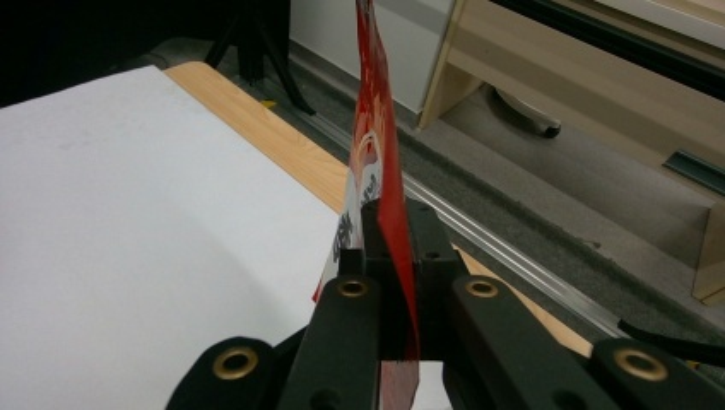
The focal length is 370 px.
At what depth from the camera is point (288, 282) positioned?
1.267 feet

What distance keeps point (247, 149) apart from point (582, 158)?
1593mm

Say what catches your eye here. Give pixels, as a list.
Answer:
- pouch (382, 161)

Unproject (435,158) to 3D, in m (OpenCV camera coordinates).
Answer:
(0.297, -0.189, 1.507)

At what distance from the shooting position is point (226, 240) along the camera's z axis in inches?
16.14

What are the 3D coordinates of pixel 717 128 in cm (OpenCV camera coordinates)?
(92.4, -19.7, 96.2)

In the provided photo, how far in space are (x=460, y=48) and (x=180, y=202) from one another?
1.184 m

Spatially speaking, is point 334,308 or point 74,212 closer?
point 334,308

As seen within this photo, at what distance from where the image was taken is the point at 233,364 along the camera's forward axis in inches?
2.29

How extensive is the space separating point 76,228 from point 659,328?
57.34 inches

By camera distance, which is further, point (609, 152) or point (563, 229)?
point (609, 152)

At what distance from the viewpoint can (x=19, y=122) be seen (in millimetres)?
485

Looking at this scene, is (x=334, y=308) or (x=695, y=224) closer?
(x=334, y=308)

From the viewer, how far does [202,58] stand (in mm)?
1711

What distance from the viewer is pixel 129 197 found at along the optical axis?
0.430m

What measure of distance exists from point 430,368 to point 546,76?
44.35 inches

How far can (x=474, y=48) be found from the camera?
1286 mm

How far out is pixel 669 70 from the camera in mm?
709
